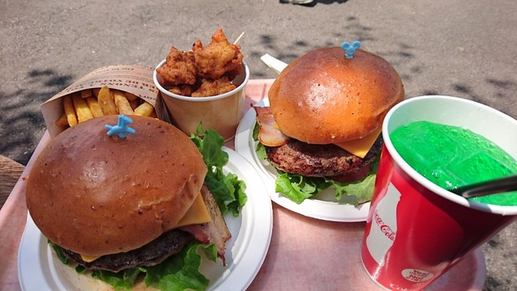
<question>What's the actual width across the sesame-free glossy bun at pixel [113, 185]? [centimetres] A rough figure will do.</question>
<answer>11 cm</answer>
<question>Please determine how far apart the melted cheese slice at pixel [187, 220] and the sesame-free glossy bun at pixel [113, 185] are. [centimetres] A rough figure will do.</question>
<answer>5 cm</answer>
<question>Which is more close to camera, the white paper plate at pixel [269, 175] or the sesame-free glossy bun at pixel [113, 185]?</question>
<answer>the sesame-free glossy bun</answer>
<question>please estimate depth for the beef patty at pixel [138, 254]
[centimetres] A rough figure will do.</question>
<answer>31 cm</answer>
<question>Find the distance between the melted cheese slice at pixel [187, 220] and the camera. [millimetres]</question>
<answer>323 mm</answer>
